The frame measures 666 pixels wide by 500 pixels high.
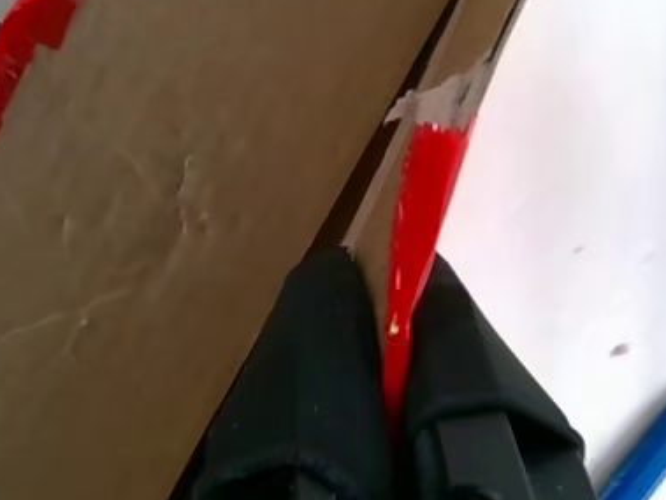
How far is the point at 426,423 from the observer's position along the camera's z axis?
61mm

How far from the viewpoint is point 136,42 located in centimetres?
9.6

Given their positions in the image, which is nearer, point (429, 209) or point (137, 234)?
point (429, 209)

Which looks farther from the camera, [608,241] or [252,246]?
[608,241]

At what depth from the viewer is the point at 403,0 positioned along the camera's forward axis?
0.385 ft

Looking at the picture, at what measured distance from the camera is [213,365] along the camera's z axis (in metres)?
0.112

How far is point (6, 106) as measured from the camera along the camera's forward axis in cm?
9.1

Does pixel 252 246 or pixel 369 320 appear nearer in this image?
pixel 369 320

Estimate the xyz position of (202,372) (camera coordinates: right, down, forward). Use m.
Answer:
(-0.021, 0.019, 0.111)

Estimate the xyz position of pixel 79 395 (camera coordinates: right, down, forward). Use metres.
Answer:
(-0.038, 0.022, 0.104)

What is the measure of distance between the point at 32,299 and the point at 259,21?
5.3cm

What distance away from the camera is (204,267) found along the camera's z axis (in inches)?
4.28

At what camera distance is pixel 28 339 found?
10.0 cm

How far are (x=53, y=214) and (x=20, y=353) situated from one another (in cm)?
2.1

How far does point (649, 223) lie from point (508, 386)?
18.3cm

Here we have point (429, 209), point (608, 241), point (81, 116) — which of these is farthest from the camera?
point (608, 241)

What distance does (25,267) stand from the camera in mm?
97

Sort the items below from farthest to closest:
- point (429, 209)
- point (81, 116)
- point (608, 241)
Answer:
point (608, 241) > point (81, 116) > point (429, 209)

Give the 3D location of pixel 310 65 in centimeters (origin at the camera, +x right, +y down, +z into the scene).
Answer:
(-0.4, -3.0, 11.1)

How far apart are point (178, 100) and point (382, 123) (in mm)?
35

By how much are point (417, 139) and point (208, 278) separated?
2.00 inches

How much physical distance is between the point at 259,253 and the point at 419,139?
48 mm

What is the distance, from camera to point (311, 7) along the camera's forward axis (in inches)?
4.34
